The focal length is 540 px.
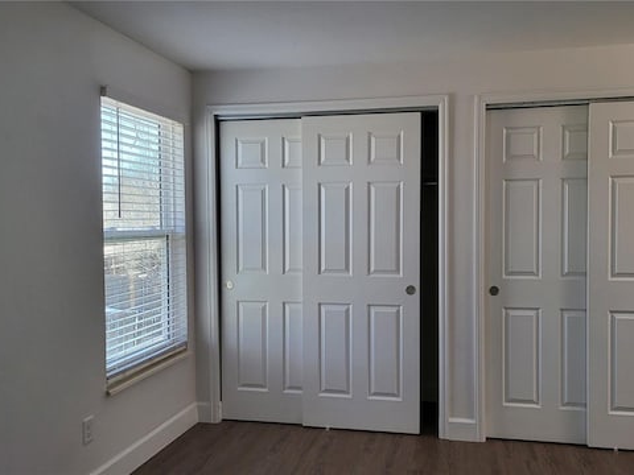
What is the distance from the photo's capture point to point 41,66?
2.22 metres

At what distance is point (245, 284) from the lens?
3593 mm

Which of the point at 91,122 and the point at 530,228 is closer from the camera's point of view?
the point at 91,122

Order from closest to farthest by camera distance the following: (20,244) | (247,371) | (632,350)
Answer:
(20,244) → (632,350) → (247,371)

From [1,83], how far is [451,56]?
7.63ft

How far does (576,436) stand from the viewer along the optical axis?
3182 millimetres

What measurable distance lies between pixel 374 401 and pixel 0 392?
2127 millimetres

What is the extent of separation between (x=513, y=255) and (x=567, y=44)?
1.23 metres

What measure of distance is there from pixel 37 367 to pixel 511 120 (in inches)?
110

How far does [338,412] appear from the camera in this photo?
3456 mm

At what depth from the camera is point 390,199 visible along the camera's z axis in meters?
3.34

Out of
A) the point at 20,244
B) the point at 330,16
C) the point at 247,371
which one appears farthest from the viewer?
the point at 247,371

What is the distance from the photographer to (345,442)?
10.7 feet

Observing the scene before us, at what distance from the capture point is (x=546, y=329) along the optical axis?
3.22 m

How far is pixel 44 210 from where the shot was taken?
7.35 feet

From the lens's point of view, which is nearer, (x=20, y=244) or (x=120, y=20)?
(x=20, y=244)

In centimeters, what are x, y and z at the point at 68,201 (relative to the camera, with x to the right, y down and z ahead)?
(-109, -16, 238)

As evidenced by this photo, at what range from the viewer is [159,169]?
10.4ft

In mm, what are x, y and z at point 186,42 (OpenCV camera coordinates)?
(-703, -1053, 2925)

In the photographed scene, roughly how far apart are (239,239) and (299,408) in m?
1.18

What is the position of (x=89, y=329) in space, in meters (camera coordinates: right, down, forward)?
(-1.07, 0.43, 2.54)

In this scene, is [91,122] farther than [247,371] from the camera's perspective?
No

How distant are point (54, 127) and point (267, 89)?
1.48m
